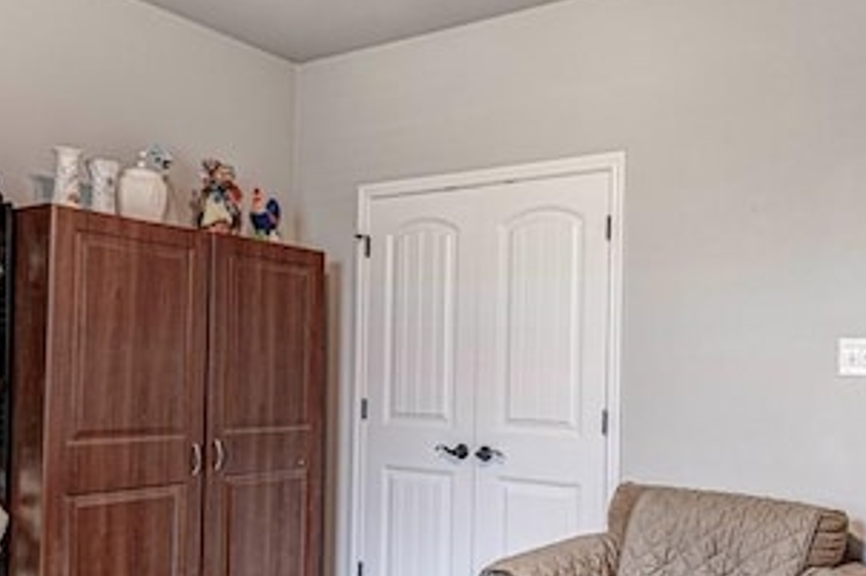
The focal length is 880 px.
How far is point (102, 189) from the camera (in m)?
3.178
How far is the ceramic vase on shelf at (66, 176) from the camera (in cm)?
307.5
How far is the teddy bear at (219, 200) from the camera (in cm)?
357.8
